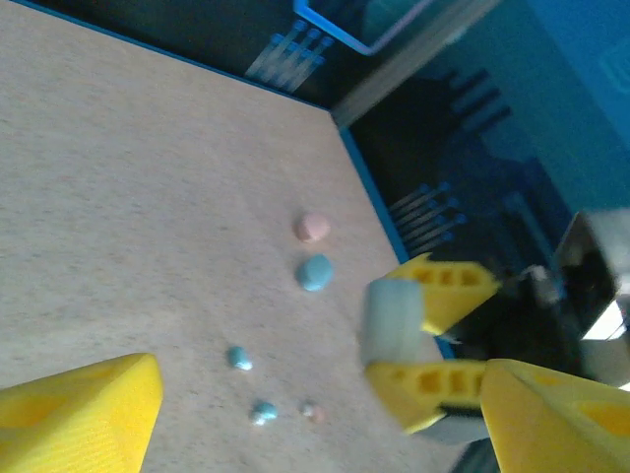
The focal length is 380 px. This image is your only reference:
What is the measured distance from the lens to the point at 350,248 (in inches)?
26.07

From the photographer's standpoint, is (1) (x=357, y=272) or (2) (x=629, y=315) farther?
(1) (x=357, y=272)

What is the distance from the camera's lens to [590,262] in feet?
0.513

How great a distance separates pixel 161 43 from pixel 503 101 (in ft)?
1.936

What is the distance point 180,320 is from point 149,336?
3.6 cm

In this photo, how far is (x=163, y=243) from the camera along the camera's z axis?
1.341 feet

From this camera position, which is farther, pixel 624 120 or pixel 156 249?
pixel 624 120

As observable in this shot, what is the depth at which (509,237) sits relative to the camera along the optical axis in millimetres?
696

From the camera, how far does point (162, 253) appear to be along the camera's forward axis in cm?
40.3

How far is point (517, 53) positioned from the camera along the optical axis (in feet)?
2.219

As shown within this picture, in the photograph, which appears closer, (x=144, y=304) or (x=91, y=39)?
(x=144, y=304)

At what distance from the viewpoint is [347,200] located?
734 mm

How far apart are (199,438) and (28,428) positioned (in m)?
0.322

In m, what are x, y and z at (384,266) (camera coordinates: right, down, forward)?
(0.130, 0.057, 0.717)

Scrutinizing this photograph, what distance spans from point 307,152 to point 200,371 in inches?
17.91

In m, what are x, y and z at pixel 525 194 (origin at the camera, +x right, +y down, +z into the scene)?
(0.374, -0.073, 0.678)

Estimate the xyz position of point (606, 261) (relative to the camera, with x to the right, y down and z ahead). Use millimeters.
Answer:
(111, 10, 144)

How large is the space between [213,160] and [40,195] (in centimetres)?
22.1

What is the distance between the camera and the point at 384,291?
18.3 cm

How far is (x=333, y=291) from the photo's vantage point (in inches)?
22.66

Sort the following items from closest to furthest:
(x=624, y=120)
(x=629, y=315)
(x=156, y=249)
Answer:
(x=629, y=315), (x=156, y=249), (x=624, y=120)

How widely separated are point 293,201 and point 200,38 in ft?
0.953

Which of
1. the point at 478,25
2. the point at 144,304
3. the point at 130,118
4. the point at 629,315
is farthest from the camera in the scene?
the point at 478,25
